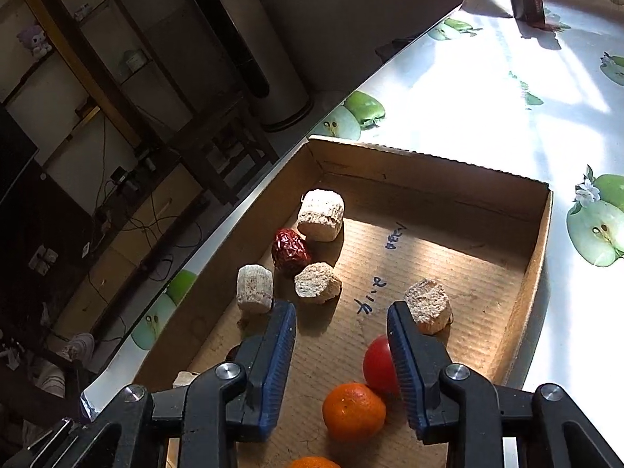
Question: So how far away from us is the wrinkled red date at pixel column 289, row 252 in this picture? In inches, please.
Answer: Approximately 8.7 inches

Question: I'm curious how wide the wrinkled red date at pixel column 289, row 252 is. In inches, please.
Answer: Approximately 1.0 inches

